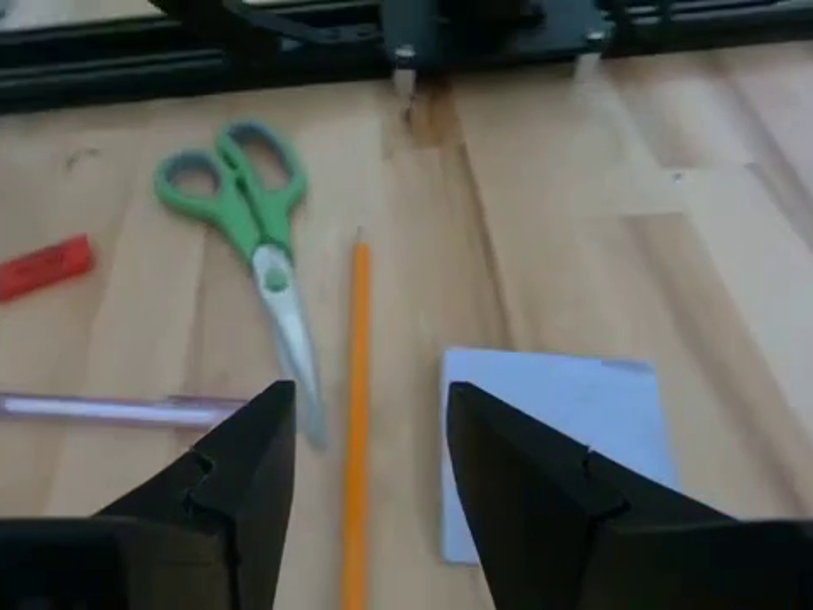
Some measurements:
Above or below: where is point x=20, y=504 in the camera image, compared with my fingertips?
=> Point x=20, y=504 appears below the fingertips in the camera image.
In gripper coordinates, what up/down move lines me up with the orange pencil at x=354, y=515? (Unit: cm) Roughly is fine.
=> You'd move 8 cm down.
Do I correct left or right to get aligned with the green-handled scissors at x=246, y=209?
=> Should be left.
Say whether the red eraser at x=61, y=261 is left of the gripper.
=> Yes
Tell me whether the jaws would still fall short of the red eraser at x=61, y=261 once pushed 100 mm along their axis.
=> Yes
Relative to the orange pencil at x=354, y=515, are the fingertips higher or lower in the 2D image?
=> The fingertips are higher in the 2D image.
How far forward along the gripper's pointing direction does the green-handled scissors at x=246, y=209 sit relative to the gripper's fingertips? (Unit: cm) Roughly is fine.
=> About 18 cm.
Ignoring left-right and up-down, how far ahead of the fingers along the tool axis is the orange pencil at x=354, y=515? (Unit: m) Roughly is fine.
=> Something like 0.06 m.
